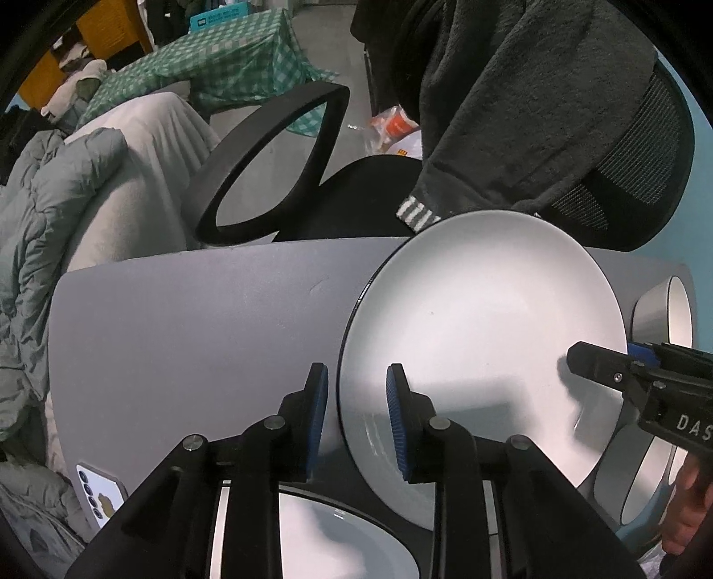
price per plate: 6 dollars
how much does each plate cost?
6 dollars

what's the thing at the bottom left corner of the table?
it looks like a phone with a white back or case.

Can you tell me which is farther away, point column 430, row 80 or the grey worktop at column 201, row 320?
Point column 430, row 80, I'd say.

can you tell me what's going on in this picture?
black grippers are working over a grey table with white dishes on it, with an office chair and a cloth-covered table in the background.

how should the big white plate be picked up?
grip it gently by the rim and keep it level so it doesn't slip.

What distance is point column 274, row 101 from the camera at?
About 258 mm from the camera.

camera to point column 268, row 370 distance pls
Point column 268, row 370 sits about 150 mm away.

